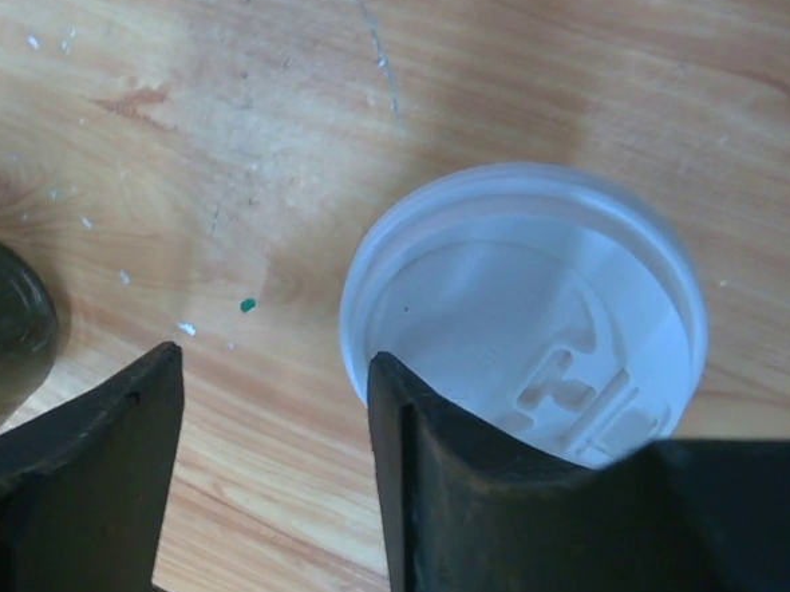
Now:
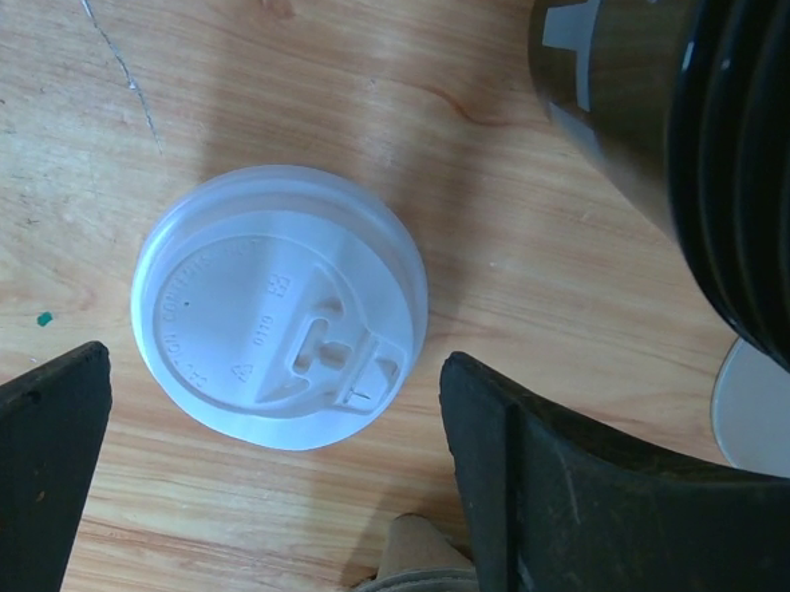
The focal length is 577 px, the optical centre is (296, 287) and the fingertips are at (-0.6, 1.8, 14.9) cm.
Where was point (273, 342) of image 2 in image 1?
[500, 369]
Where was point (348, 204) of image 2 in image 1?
[623, 218]
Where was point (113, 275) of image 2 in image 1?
[325, 268]
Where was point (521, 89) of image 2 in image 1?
out of view
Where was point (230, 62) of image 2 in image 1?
[500, 38]
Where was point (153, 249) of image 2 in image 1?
[375, 245]
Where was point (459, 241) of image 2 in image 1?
[763, 278]
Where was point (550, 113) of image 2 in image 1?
out of view
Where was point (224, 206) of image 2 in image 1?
[468, 205]
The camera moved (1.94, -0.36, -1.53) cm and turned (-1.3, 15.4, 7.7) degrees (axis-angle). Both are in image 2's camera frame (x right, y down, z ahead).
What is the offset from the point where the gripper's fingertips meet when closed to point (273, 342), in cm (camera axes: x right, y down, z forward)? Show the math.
Same point in image 1: (500, 369)
Lens distortion: small
Without the rotation = (500, 369) rotated by (1.3, -15.4, -7.7) degrees = (345, 335)
Disparity in x = 345 - 273 = 72 px
Pixels from centre = 345 - 296 = 49 px
Depth = (focal length * move right - pixels from centre * move ahead) / disparity = (577 * 1.94 - 49 * (-1.53)) / 72 = (1119.38 - (-74.97)) / 72 = 1194.35 / 72 = 16.6 cm
Right of the camera = (x - centre x) * depth / focal length = (273 - 296) * 16.6 / 577 = -0.7 cm
Down from the camera = (y - centre y) * depth / focal length = (342 - 287) * 16.6 / 577 = 1.6 cm
Offset = (right, down, depth) - fingertips = (-0.7, 1.6, 16.6) - (-0.6, 1.8, 14.9) = (-0.1, -0.2, 1.7) cm
Is that point where the fingertips would close? maybe
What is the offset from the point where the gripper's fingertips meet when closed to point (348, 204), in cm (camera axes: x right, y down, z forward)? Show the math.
Same point in image 1: (623, 218)
Lens distortion: small
Without the rotation = (623, 218) rotated by (1.3, -15.4, -7.7) degrees = (431, 183)
Disparity in x = 431 - 348 = 83 px
Pixels from centre = 431 - 296 = 135 px
Depth = (focal length * move right - pixels from centre * move ahead) / disparity = (577 * 1.94 - 135 * (-1.53)) / 83 = (1119.38 - (-206.55)) / 83 = 1325.93 / 83 = 16.0 cm
Right of the camera = (x - centre x) * depth / focal length = (348 - 296) * 16.0 / 577 = 1.4 cm
Down from the camera = (y - centre y) * depth / focal length = (204 - 287) * 16.0 / 577 = -2.3 cm
Offset = (right, down, depth) - fingertips = (1.4, -2.3, 16.0) - (-0.6, 1.8, 14.9) = (2.0, -4.1, 1.1) cm
Is that point where the fingertips would close? no
